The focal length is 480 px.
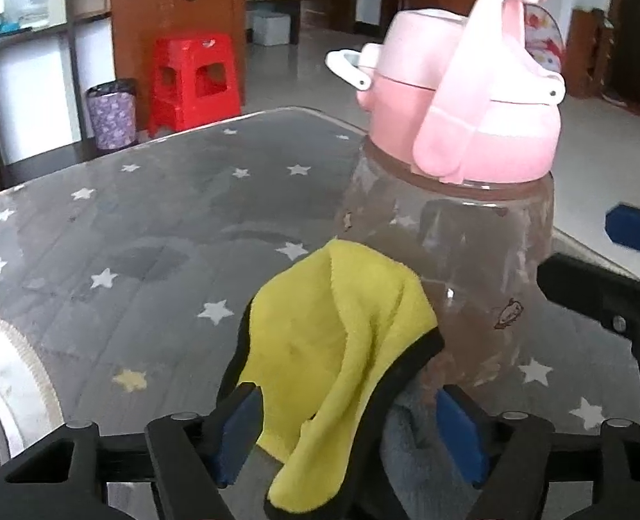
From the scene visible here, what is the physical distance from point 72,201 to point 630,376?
1.682 feet

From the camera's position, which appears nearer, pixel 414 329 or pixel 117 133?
pixel 414 329

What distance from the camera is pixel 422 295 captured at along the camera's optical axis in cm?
18.5

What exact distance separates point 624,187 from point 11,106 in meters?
3.02

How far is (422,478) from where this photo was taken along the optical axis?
0.575 ft

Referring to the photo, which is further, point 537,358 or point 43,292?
point 43,292

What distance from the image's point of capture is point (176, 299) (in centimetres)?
32.5

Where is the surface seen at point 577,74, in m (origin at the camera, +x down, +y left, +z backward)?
(-1.436, -1.924, -3.059)

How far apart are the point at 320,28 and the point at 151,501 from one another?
524.9cm

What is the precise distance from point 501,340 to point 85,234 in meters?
0.34

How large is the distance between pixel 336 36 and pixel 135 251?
469.2cm

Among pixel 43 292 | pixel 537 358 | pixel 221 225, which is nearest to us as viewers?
pixel 537 358

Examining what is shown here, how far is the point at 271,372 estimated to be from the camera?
0.25 m

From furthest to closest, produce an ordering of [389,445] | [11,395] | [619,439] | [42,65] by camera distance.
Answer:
[42,65], [11,395], [389,445], [619,439]

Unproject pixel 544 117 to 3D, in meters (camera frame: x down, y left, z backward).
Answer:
(-0.061, -0.092, -0.178)

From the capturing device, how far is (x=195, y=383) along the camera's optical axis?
265mm

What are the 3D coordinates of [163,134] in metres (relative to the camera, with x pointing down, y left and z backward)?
(-0.605, 0.756, -2.164)

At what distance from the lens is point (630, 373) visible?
276 mm

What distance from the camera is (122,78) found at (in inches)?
79.37

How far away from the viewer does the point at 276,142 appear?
1.818 ft

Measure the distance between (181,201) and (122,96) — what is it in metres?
1.73

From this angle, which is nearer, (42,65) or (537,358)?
(537,358)

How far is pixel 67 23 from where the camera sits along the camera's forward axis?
1.48 m
